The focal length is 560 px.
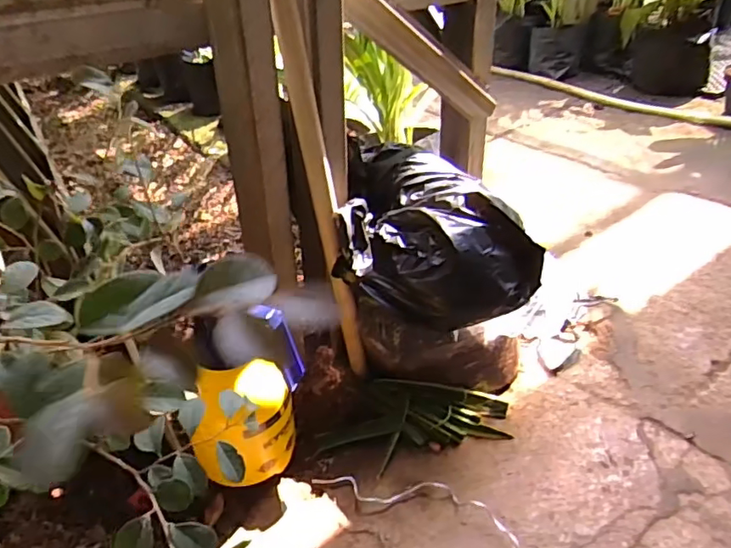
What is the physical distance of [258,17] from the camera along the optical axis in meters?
0.513

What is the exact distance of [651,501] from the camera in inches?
26.39

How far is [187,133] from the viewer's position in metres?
1.739

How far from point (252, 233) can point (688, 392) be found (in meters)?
0.639

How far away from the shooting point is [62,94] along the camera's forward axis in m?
2.157

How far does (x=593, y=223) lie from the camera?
1.180m

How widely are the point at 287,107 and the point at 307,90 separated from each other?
0.030m

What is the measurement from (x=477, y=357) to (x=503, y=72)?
147.3 centimetres

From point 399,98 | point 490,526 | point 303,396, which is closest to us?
point 490,526

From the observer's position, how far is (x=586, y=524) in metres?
0.652

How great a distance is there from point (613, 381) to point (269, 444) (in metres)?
0.497

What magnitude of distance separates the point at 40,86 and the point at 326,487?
2119mm

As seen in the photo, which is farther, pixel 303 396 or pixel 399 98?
pixel 399 98

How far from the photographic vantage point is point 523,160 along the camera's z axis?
146.4 cm

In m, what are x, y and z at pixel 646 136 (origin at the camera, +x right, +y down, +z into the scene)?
(0.744, -0.365, 1.476)

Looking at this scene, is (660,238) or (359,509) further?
(660,238)

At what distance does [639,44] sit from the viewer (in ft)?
5.899

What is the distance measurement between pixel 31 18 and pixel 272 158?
9.53 inches

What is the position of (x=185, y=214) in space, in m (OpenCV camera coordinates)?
(-0.433, -0.144, 1.353)

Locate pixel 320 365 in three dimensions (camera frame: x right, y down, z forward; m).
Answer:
(-0.067, 0.137, 0.844)

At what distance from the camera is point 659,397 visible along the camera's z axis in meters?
0.790

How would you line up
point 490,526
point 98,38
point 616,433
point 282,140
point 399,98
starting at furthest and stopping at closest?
1. point 399,98
2. point 616,433
3. point 490,526
4. point 282,140
5. point 98,38

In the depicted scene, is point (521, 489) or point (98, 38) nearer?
point (98, 38)
